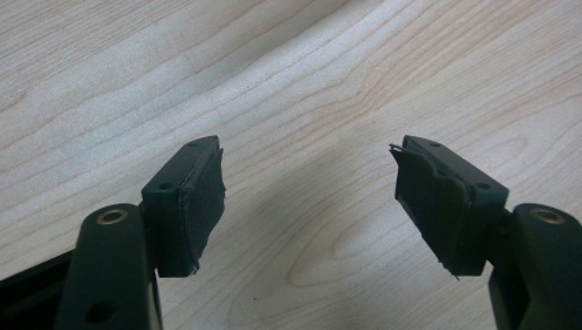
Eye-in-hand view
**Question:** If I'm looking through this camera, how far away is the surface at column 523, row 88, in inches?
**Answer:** I'd estimate 5.5 inches.

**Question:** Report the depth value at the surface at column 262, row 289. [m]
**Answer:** 0.126 metres or so.

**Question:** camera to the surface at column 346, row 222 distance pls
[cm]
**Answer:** Its depth is about 13.0 centimetres.

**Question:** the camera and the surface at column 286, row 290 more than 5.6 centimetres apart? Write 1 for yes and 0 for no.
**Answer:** 1

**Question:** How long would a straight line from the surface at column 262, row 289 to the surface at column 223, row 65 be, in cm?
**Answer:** Roughly 10.0 centimetres in a straight line.

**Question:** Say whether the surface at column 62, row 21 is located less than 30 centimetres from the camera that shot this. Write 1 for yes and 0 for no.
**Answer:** 1

